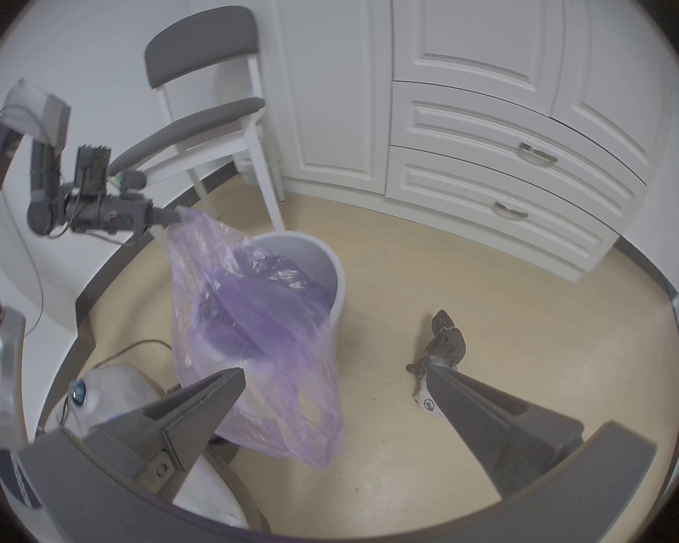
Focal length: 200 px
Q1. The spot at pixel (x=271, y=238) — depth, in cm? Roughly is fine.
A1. 33 cm

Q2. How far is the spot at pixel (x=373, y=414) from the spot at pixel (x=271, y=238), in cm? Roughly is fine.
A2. 39 cm

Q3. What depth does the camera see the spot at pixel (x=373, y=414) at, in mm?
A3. 347 mm

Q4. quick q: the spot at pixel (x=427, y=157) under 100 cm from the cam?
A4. yes

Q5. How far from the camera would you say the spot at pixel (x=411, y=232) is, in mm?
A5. 666 mm

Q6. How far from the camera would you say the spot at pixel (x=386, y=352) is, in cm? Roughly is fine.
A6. 43 cm

